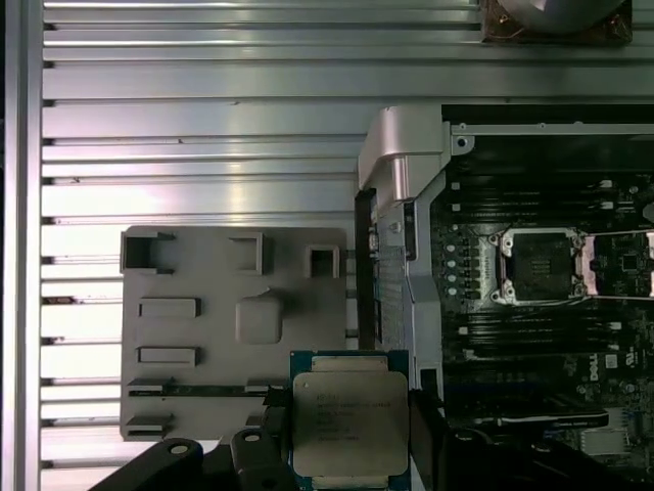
Need depth of the empty socket at (536, 268) from the camera.
~39.4cm.
How far off is the grey fixture plate at (205, 327) from the cpu at (349, 417)?
~27.7cm.
Tell me the distance between the camera and the cpu at (349, 417).
~14.9cm.
From where this photo was taken, how far away is the grey fixture plate at (205, 327)?
~39.5cm.
what is distance of the surface at (619, 348) to the camera
~39.5cm.
Distance from the empty socket at (536, 268) to the surface at (532, 244)?
~2.3cm.
What's the z-distance of the surface at (138, 433) from the camera?
~37.0cm.
So which is further, the surface at (532, 244) or the surface at (366, 181)?
The surface at (532, 244).
